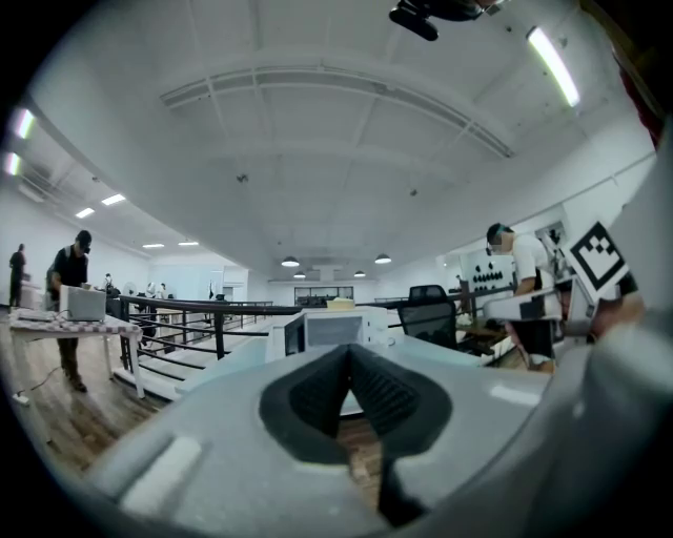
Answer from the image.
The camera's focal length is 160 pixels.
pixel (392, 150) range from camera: 7.9 feet
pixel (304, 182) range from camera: 10.1 feet
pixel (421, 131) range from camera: 6.4 feet
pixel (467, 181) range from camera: 8.9 feet
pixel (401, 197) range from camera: 11.8 feet
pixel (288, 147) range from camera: 7.4 feet
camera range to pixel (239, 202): 10.4 feet
